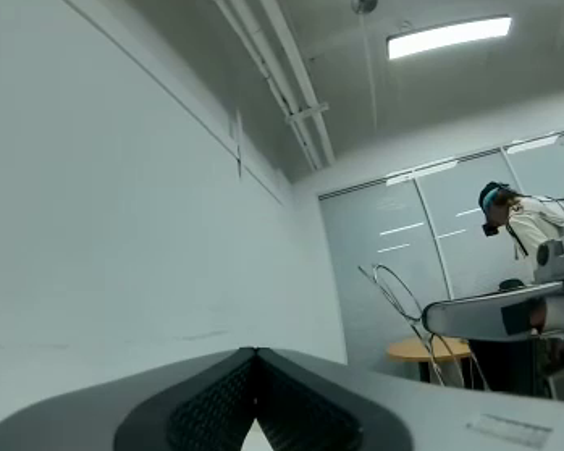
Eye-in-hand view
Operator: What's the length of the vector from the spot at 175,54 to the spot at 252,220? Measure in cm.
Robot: 110
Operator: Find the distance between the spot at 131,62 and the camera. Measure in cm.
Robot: 77
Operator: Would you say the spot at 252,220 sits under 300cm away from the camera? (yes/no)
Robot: yes
